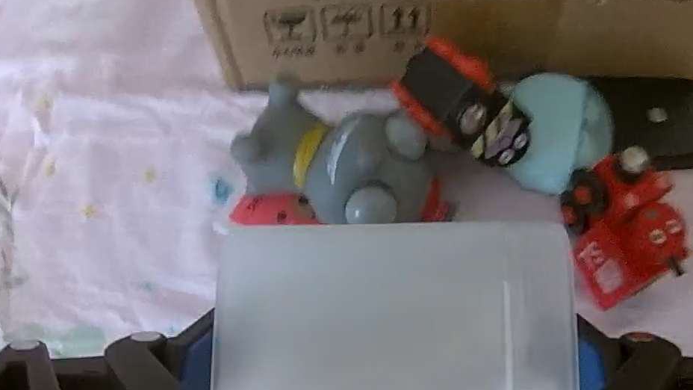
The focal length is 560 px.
- Is pulling the grey toy to the right in the photo a way to move it away from the black toy train near (465, 111)?
- No
- Trading the positions of the black toy train near (465, 111) and the grey toy, which of them, the grey toy or the black toy train near (465, 111), moves to the left?
- The black toy train
- If a marble started at the red toy train near (625, 226) and rolled straight toward the right edge of the photo, would it cross the photo's centre line?
- No
